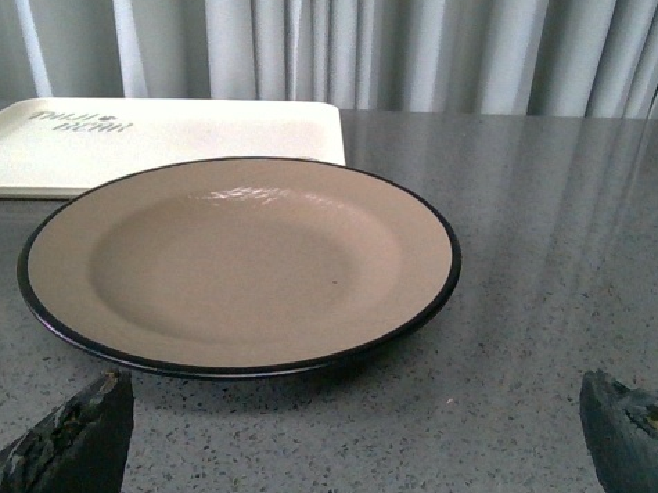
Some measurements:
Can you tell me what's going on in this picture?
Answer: A beige plate with a black rim sits on a speckled grey surface in front of a cream rectangular tray, with a pale curtain behind and dark gripper fingertips at the lower corners.
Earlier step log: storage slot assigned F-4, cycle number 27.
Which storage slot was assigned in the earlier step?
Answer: F-4
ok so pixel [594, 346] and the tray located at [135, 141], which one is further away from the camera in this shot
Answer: tray located at [135, 141]
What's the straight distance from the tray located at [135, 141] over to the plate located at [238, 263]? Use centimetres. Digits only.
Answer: 30.6
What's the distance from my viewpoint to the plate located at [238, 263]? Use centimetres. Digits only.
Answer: 32.5
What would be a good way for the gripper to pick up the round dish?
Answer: Grip it gently by the rim.
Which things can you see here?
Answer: Plate, cream tray, speckled tabletop, curtain, gripper fingertips.
